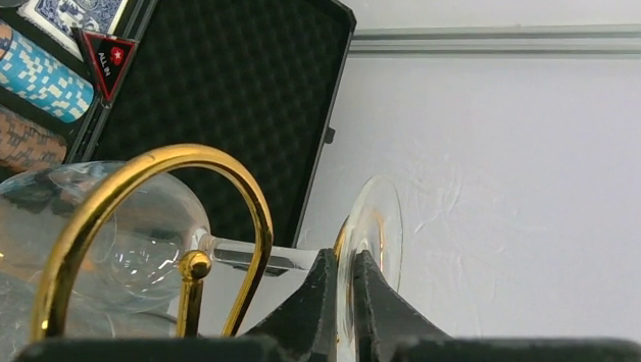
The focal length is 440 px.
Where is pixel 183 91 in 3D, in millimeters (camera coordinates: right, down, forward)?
(-134, -88, 451)

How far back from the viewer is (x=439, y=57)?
62.1cm

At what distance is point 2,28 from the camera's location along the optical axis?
1.024 feet

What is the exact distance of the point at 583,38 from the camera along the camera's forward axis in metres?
0.535

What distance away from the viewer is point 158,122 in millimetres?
434

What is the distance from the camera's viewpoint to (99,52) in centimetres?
37.7

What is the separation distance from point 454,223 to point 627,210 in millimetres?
187

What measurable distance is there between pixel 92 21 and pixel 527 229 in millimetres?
474

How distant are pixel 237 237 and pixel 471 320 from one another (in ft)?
0.888

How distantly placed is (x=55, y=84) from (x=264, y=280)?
0.334 meters

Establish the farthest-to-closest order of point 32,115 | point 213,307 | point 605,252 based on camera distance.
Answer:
point 213,307, point 605,252, point 32,115

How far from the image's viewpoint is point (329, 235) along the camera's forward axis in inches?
22.69

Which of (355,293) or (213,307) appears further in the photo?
(213,307)

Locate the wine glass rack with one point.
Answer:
(177, 152)

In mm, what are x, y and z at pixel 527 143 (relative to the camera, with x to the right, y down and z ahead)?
(255, -46, 529)

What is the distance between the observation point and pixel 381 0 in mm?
595

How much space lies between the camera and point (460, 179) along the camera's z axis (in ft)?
1.776

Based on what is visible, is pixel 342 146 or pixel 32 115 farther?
pixel 342 146
